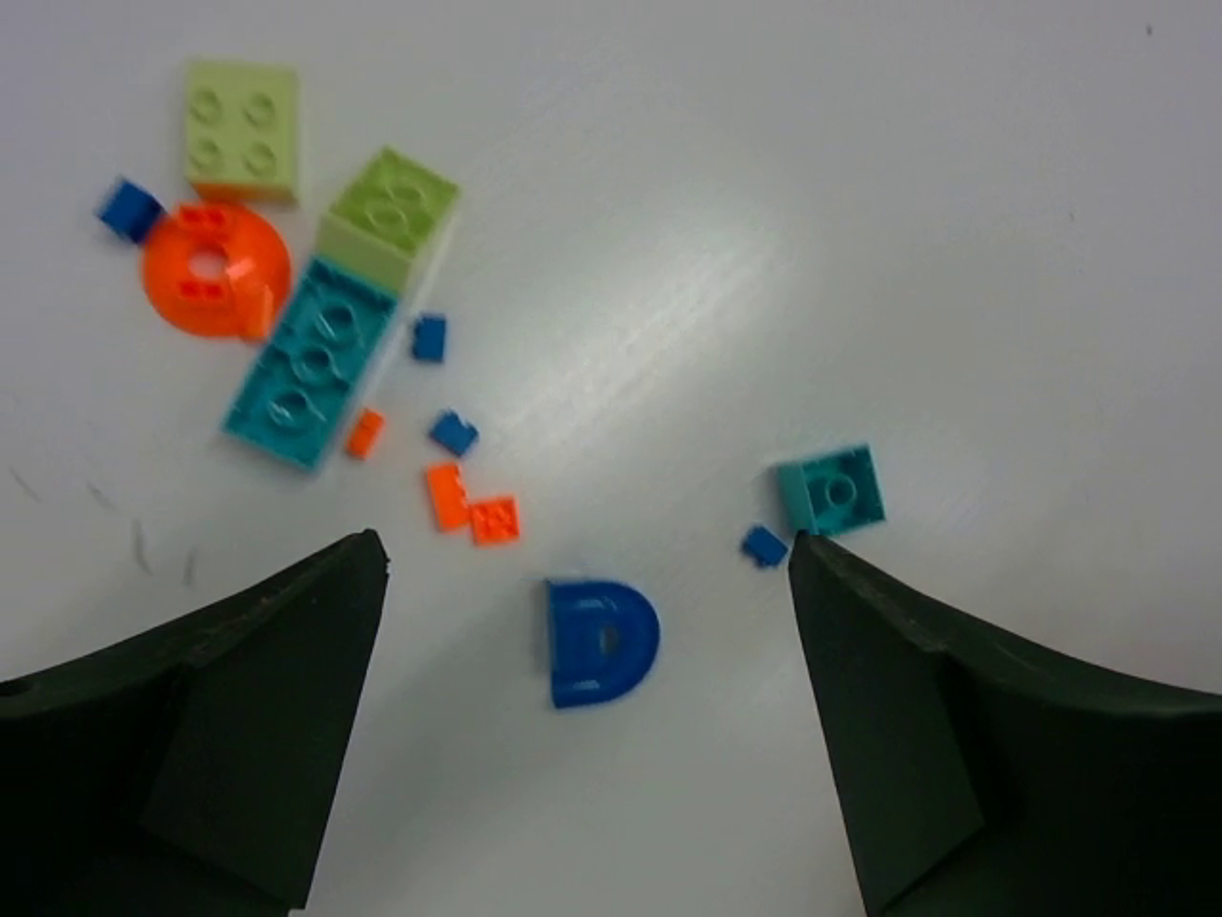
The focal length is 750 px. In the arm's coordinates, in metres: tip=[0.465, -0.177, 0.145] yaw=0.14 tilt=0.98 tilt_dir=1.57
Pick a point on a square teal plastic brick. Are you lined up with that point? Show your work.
Square teal plastic brick: at (829, 491)
Spot straight below the gripper: (523, 542)
Offset right in the image: about 0.120 m
Offset up in the image: about 0.018 m
Image right, in the arm's axes = (cos(yaw), sin(yaw)) = (cos(0.14), sin(0.14)) = (0.990, 0.140)
Image up, in the arm's axes = (-sin(yaw), cos(yaw)) = (-0.140, 0.990)
Move = offset right * image right + offset up * image up = 0.120 * (0.990, 0.140) + 0.018 * (-0.140, 0.990) = (0.116, 0.035) m
New position = tip + move = (0.465, -0.177) + (0.116, 0.035) = (0.581, -0.142) m
Distance to move = sqrt(0.116^2 + 0.035^2) = 0.121 m
Lined up (within 0.02 m)? 0.121 >= 0.02, so no
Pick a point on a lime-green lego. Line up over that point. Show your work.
Lime-green lego: at (239, 157)
Spot straight below the gripper: (523, 542)
Offset right in the image: about -0.096 m
Offset up in the image: about 0.126 m
Image right, in the arm's axes = (cos(yaw), sin(yaw)) = (cos(0.14), sin(0.14)) = (0.990, 0.140)
Image up, in the arm's axes = (-sin(yaw), cos(yaw)) = (-0.140, 0.990)
Move = offset right * image right + offset up * image up = -0.096 * (0.990, 0.140) + 0.126 * (-0.140, 0.990) = (-0.113, 0.111) m
New position = tip + move = (0.465, -0.177) + (-0.113, 0.111) = (0.352, -0.066) m
Distance to move = sqrt((-0.113)^2 + 0.111^2) = 0.158 m
Lined up before the move (within 0.02 m)? 0.158 >= 0.02, so no
